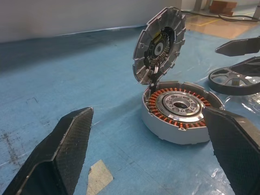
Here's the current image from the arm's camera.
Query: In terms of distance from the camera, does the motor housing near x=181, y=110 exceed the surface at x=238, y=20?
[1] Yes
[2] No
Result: [2]
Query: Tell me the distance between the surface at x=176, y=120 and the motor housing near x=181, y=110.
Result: 17 mm
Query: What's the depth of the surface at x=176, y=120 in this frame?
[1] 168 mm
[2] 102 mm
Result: [1]
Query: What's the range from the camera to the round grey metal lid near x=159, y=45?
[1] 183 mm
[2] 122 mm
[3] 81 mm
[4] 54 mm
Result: [1]
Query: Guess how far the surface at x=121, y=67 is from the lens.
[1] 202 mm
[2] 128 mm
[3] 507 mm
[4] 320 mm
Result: [4]
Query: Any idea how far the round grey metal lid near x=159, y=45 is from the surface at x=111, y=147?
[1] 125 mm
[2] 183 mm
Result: [1]
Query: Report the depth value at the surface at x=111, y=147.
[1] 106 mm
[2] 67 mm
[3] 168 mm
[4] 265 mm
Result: [3]
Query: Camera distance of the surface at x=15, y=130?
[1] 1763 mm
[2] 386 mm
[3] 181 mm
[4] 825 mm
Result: [3]
